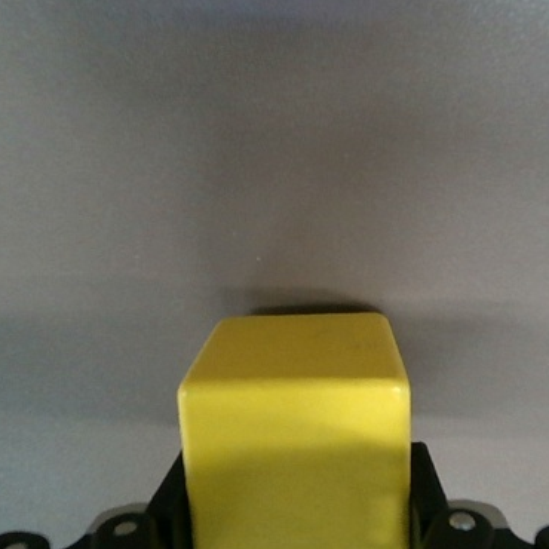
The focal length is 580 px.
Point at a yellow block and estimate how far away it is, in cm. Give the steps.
Position in the image: (296, 399)
Edges: (184, 451), (408, 444)
Size in pixels = √((408 − 184)² + (451 − 444)²) = 224 px
True size ≈ 4.9 cm
Distance = focal length × true size / size in pixels = 580 × 4.9 / 224 = 12.7 cm
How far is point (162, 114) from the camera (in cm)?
14.8
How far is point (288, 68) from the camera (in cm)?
14.1
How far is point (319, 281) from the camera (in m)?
0.168
